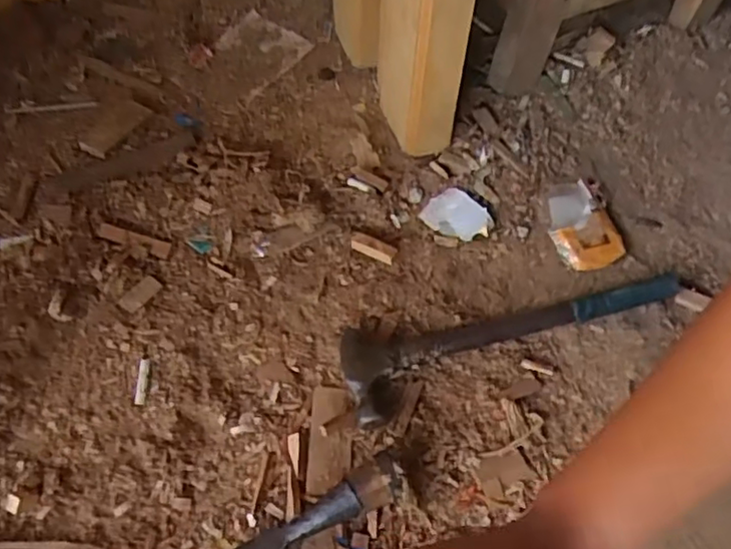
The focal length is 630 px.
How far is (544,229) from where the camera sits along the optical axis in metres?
0.691

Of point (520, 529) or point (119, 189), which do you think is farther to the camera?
point (119, 189)

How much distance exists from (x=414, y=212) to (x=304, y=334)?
0.609 feet

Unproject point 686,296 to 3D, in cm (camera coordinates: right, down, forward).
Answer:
(32.4, 2.2, 64.0)

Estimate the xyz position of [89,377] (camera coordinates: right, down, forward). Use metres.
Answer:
(-0.264, 0.098, 0.609)

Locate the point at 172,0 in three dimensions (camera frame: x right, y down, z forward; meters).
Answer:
(-0.298, -0.423, 0.980)

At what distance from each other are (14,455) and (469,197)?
51.4cm

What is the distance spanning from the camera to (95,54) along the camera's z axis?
87.7 centimetres

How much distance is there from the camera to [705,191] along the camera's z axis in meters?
0.742

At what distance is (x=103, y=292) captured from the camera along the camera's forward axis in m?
0.654

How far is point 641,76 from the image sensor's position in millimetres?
823

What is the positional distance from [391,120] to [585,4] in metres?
0.255

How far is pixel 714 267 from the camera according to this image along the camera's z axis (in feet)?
2.245

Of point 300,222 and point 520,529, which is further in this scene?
point 300,222

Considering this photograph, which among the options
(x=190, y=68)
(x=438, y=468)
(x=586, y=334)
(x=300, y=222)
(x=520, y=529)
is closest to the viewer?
(x=520, y=529)

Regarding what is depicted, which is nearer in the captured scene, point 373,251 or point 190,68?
point 373,251

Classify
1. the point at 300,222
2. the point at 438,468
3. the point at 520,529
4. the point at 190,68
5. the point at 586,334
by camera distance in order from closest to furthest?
1. the point at 520,529
2. the point at 438,468
3. the point at 586,334
4. the point at 300,222
5. the point at 190,68

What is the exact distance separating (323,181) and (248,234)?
107 mm

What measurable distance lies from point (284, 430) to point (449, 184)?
326 millimetres

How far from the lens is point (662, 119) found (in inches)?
31.31

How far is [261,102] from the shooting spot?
32.21 inches

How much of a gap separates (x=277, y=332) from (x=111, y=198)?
263 mm

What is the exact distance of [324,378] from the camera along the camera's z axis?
60.0cm
